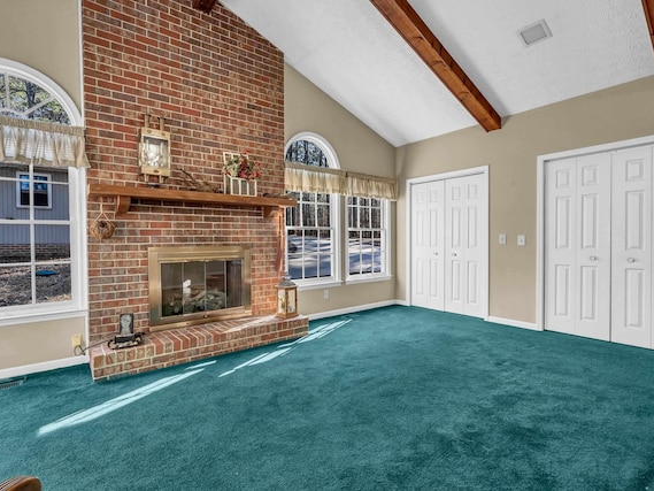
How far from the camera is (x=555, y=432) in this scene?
2.28 m

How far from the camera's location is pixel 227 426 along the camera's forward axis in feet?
7.73

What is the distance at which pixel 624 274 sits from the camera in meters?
3.99

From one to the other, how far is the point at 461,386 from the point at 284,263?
265cm

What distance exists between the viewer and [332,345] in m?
4.03

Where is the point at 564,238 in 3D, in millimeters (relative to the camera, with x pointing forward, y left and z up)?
(4430, -2824, 83)

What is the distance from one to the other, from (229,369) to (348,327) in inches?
74.1

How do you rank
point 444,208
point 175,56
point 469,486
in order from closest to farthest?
point 469,486, point 175,56, point 444,208

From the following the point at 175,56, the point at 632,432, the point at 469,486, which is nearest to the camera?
the point at 469,486

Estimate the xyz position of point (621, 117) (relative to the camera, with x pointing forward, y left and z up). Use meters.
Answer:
(3.94, -3.10, 1.34)

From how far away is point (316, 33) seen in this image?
14.2 ft

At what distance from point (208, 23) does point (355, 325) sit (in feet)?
13.1

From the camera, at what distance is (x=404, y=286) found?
20.3 ft

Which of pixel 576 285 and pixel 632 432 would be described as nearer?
pixel 632 432

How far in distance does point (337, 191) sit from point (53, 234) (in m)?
3.38

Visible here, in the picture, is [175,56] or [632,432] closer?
[632,432]

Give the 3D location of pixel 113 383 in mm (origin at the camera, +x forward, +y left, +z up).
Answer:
(3045, 1768, -1140)

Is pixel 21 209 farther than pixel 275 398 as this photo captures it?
Yes

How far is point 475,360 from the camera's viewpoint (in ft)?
11.7

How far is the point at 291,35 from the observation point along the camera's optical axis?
14.6 feet

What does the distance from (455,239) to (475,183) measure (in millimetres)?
854

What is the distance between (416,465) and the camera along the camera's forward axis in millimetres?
1964

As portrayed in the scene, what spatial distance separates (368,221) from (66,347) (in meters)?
4.26
